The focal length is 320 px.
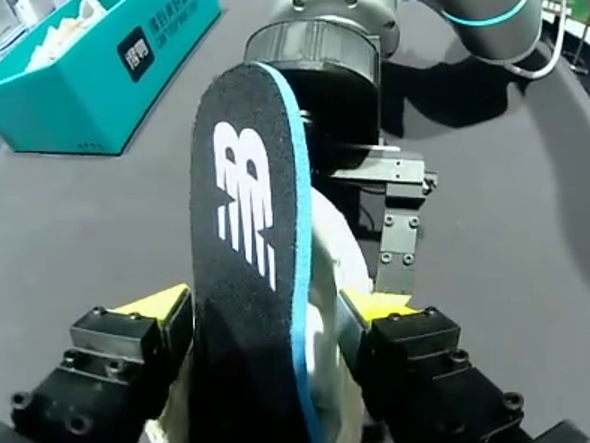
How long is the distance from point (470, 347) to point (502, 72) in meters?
0.339

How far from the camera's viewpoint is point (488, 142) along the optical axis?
0.870 ft

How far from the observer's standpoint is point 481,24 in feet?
0.614

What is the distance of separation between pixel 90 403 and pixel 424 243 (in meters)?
0.230

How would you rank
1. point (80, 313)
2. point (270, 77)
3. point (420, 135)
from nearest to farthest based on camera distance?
1. point (270, 77)
2. point (80, 313)
3. point (420, 135)

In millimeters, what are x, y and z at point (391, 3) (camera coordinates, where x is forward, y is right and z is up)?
(171, 69, 145)

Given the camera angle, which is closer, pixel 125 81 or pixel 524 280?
pixel 524 280

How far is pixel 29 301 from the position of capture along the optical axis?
0.794 ft

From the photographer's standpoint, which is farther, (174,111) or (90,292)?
(174,111)

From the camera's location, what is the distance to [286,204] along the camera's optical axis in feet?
0.298

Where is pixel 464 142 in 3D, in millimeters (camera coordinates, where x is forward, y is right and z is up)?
(270, 166, 70)

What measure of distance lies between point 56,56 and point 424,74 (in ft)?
1.748

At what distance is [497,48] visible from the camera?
0.686ft

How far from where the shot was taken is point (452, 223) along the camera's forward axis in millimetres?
233

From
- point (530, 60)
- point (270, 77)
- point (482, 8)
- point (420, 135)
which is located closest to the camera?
point (270, 77)

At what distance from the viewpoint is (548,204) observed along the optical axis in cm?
22.2

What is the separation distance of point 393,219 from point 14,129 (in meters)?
0.506

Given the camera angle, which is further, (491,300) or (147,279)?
(147,279)

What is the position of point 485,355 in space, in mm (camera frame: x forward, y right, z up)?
(180, 133, -99)

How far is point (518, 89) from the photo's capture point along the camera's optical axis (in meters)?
0.296

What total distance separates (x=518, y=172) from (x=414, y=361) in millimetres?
260

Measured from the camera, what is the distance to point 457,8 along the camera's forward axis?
0.185 metres

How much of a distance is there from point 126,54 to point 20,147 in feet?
0.898
